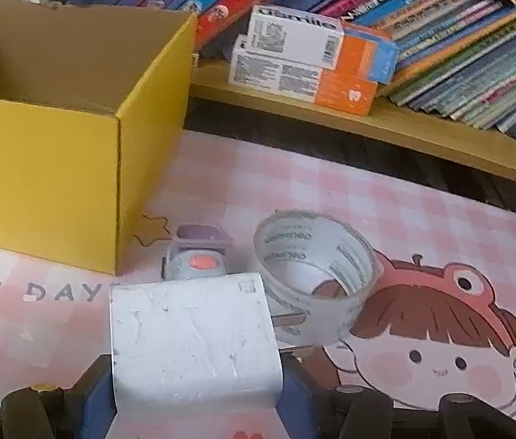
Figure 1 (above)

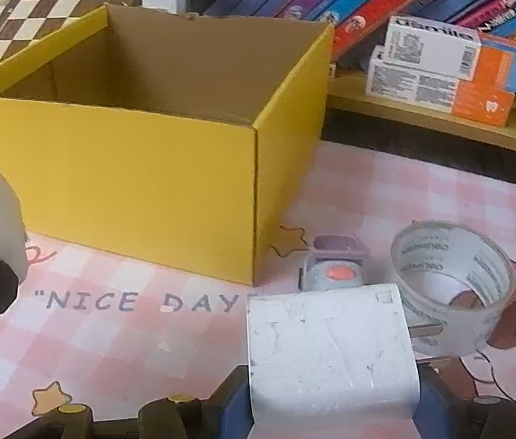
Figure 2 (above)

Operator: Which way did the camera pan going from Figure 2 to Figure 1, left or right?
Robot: right
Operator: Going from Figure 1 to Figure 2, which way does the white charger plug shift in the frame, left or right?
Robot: right
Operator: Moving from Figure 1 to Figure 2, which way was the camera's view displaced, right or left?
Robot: left
